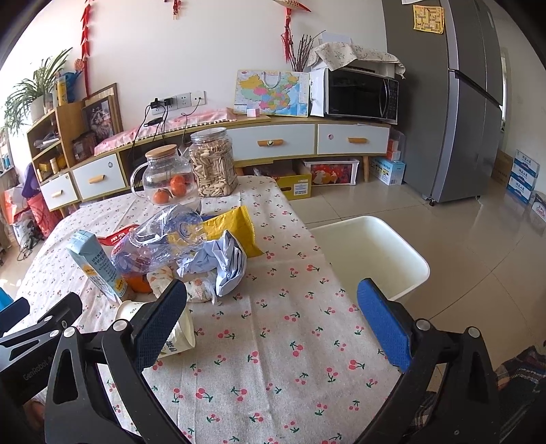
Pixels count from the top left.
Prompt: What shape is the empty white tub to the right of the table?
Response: It is rectangular with rounded corners.

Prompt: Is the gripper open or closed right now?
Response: The gripper is open, with its black fingers spread apart.

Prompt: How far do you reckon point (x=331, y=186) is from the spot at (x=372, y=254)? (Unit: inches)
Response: 29.9 inches

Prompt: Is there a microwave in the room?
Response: Yes, there is a microwave on the counter at the back.

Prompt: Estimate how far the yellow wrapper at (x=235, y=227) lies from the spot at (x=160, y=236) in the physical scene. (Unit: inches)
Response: 4.2 inches

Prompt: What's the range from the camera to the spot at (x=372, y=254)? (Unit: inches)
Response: 19.5 inches

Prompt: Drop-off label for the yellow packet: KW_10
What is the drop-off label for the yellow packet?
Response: The drop-off label for the yellow packet is KW_10.

